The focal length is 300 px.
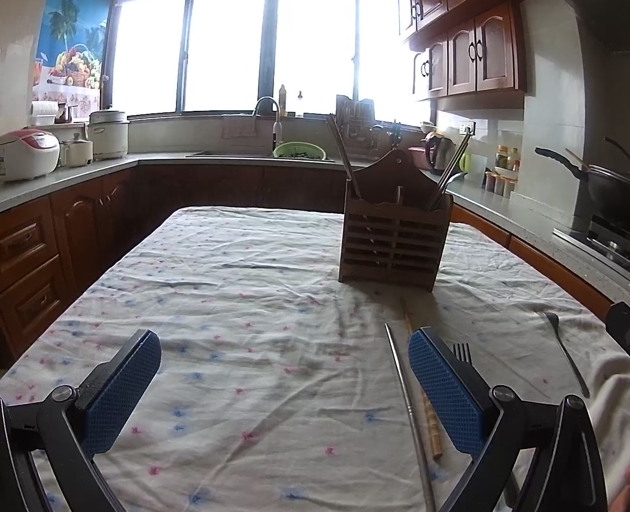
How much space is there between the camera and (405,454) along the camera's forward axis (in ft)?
0.573

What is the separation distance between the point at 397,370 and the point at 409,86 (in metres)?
2.209

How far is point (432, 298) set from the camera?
39.1 cm

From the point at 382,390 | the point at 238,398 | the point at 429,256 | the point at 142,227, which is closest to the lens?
the point at 238,398

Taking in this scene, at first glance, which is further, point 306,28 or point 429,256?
point 306,28

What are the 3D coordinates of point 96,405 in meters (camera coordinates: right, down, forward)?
(-0.055, 0.040, 0.056)

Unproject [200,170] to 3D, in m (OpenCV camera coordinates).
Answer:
(-0.585, -0.440, 1.435)

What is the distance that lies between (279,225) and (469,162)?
1.206m

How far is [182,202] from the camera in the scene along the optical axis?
1.494 metres

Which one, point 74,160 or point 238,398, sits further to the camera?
point 74,160

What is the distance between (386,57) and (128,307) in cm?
241.9

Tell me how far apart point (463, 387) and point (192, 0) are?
272.3cm

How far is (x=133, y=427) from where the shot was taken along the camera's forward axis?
0.529ft

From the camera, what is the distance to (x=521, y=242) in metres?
0.647

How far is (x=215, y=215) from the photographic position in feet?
2.131

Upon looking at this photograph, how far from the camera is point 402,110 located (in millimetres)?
2072

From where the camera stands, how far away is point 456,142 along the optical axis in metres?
1.820

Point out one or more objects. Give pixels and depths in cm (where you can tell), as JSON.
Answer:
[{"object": "spoon", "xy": [566, 353]}, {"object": "white cloth", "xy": [247, 314], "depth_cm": 32.2}, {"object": "wooden chopstick", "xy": [432, 431], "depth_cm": 19.0}, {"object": "fork", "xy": [463, 353]}, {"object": "sink", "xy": [247, 155]}, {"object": "brown slatted wooden utensil holder", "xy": [395, 235], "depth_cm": 39.1}]
